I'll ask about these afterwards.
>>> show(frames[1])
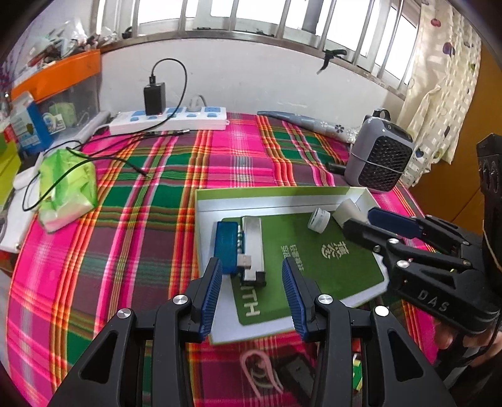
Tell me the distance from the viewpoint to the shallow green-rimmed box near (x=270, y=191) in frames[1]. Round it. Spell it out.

Twenty-two centimetres

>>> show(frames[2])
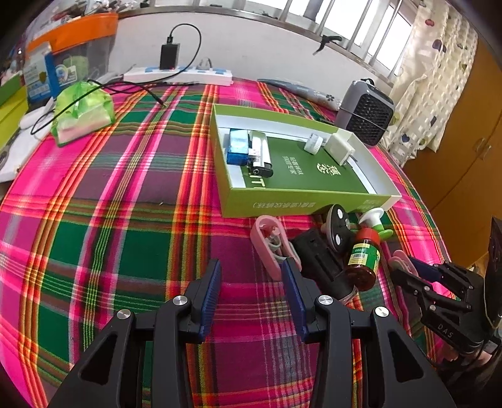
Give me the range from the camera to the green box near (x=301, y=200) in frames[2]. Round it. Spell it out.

Sixteen centimetres

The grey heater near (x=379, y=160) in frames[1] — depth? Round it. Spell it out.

Twenty-five centimetres

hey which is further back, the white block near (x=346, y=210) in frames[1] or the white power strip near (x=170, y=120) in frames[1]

The white power strip

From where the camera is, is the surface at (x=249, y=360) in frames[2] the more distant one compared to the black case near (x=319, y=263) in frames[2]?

No

